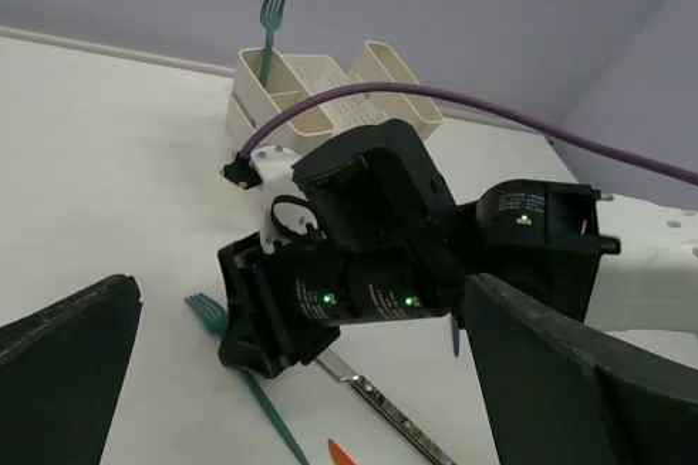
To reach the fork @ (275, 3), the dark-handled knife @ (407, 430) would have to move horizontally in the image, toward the left.
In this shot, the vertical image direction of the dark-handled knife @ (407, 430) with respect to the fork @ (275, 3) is down.
